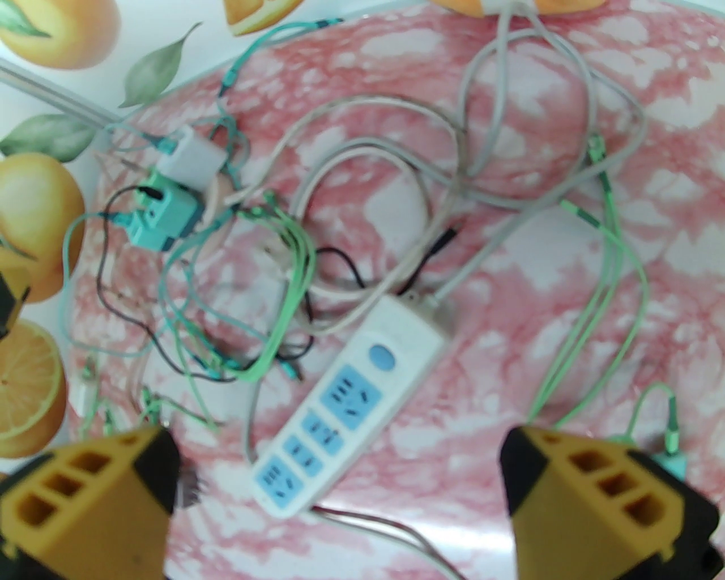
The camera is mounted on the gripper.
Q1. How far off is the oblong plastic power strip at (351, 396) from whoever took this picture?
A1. 23.3 centimetres

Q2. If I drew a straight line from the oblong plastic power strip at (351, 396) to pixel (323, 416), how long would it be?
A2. 2.5 centimetres

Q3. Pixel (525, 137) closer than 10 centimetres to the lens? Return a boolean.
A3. false

